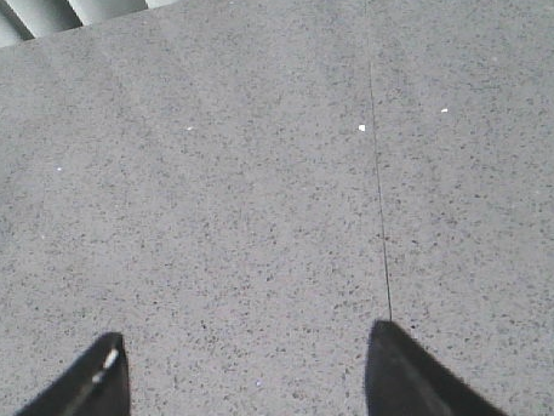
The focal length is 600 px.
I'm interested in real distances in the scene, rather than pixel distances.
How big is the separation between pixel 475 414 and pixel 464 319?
0.899 feet

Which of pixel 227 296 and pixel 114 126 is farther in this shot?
pixel 114 126

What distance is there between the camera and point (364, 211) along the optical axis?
406mm

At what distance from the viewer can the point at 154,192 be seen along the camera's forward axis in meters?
0.48

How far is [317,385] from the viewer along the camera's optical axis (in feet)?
1.12

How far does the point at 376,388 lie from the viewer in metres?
0.11

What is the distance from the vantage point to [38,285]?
45.0cm

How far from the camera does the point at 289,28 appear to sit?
556 mm

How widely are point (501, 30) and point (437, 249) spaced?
0.20m

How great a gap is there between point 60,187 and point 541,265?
0.38 m

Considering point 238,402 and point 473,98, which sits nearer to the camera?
point 238,402

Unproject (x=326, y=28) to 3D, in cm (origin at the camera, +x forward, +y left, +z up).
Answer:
(53.9, -4.4, 16.0)

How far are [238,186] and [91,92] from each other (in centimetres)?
22.7

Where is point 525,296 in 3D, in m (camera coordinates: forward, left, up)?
(0.340, -0.137, -0.049)

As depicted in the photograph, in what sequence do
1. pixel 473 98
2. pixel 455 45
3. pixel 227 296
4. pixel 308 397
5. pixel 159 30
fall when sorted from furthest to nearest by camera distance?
pixel 159 30 > pixel 455 45 > pixel 473 98 > pixel 227 296 > pixel 308 397

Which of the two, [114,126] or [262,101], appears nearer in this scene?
[262,101]

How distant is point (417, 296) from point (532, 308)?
0.198 feet

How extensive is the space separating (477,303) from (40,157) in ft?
1.32

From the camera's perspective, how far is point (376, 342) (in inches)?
4.18

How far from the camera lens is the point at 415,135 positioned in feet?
1.42

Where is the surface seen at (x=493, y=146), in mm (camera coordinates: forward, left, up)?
(409, -144, 41)

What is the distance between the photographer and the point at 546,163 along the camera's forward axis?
38.9 cm

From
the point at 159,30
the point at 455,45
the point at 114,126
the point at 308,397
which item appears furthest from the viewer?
the point at 159,30
